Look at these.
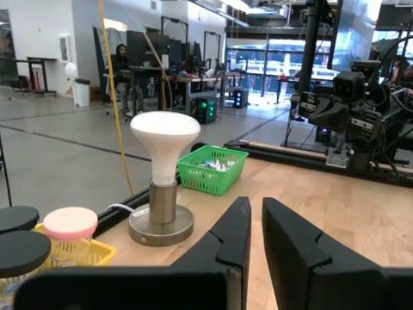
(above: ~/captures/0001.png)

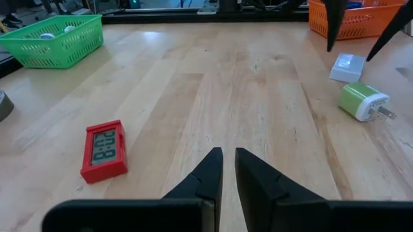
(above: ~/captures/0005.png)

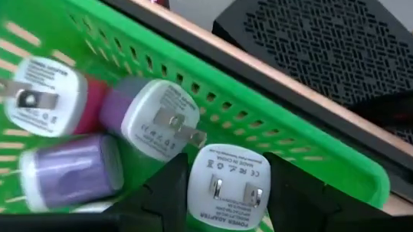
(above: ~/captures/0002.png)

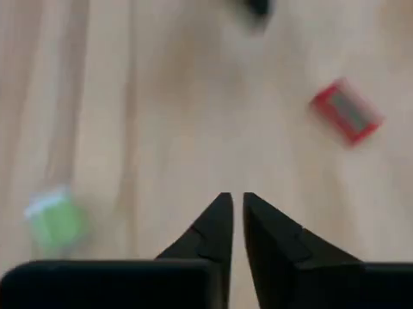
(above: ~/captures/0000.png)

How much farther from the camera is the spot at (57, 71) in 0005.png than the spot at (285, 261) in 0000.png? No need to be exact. 0.3 m
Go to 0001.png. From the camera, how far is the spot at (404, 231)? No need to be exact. Around 0.4 m
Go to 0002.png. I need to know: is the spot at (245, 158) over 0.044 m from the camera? Yes
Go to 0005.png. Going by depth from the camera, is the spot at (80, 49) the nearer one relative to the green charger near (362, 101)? No
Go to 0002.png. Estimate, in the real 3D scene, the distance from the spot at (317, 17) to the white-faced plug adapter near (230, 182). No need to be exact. Around 0.5 m
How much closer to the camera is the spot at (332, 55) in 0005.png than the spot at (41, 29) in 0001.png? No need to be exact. 4.8 m
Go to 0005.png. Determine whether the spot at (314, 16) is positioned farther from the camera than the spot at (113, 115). Yes
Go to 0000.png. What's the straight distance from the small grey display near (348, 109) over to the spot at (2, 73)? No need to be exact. Around 0.3 m
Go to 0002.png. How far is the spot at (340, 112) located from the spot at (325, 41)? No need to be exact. Around 0.4 m
